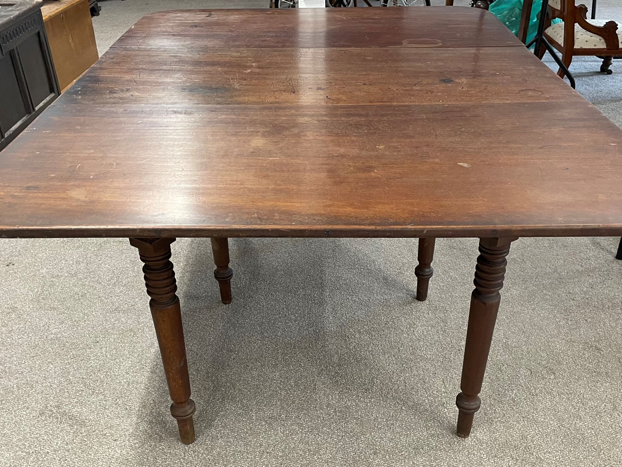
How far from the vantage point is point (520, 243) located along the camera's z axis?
7.02 feet

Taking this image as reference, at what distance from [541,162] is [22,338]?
1509mm

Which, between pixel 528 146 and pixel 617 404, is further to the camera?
pixel 617 404

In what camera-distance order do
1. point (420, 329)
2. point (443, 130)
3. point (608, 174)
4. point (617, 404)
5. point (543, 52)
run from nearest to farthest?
point (608, 174), point (443, 130), point (617, 404), point (420, 329), point (543, 52)

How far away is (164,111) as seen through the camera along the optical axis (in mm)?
1341

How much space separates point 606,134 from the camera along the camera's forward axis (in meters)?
1.17

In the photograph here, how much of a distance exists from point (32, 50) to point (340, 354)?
2.15 metres

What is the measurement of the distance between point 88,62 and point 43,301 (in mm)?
2228

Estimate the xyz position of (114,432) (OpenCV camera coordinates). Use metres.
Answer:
(-0.48, 0.49, 1.41)

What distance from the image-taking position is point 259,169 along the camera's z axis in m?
1.09

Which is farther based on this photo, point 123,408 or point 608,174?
point 123,408

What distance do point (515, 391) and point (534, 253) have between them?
2.36 feet

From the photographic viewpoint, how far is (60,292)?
190 cm

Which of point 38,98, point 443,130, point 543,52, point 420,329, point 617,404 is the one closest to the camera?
point 443,130

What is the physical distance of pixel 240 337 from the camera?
1714 mm

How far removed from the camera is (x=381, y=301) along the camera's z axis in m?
1.85

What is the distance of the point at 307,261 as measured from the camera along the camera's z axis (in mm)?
2045

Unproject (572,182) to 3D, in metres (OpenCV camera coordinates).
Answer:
(0.47, -0.09, 1.01)

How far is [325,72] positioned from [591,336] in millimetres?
1095

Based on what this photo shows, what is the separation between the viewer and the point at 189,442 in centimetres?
138

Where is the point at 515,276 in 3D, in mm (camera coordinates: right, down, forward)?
(703, 146, 1953)

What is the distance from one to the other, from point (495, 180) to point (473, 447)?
0.69 metres
